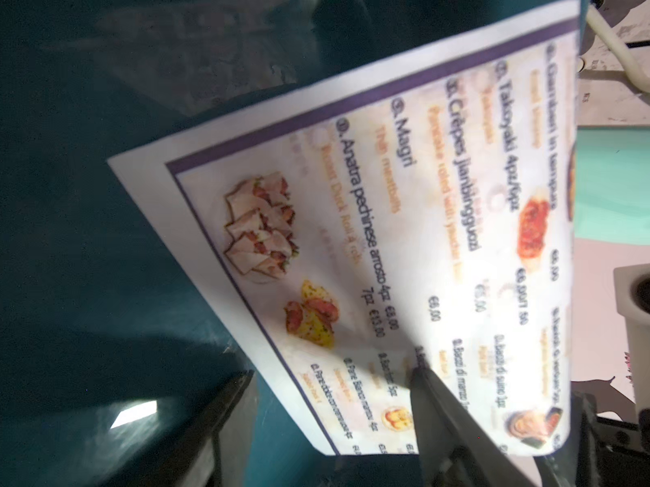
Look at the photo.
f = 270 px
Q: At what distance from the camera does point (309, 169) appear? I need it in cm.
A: Estimated at 7.1 cm.
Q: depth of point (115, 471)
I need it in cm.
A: Close to 7.5 cm.
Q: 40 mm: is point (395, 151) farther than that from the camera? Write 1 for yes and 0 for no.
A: 1
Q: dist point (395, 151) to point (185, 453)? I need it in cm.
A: Straight line: 8.5 cm.
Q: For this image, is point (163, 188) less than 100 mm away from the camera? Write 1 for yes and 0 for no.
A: 1
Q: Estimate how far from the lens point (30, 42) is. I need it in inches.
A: It's 1.8 in away.
